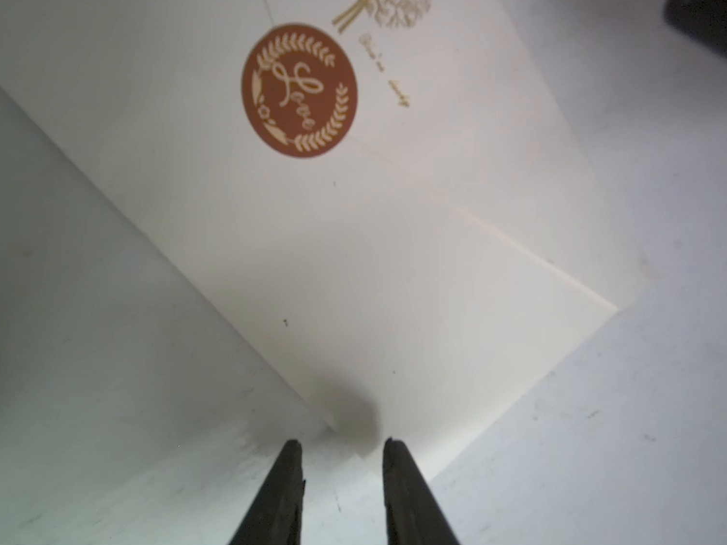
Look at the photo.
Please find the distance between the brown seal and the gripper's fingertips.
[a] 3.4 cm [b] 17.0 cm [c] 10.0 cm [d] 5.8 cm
[c] 10.0 cm
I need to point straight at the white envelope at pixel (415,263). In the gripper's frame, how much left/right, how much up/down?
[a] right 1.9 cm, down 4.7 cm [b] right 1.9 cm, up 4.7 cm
[b] right 1.9 cm, up 4.7 cm
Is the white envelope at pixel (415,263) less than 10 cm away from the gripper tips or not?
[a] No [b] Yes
[b] Yes
